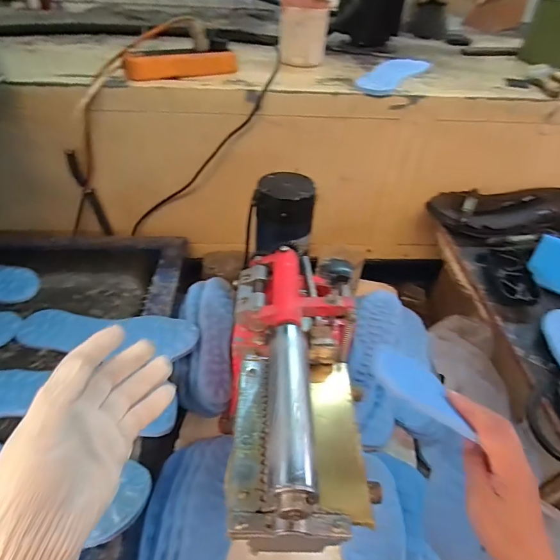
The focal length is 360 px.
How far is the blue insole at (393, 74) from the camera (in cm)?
67.8
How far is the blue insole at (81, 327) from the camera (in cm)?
53.9
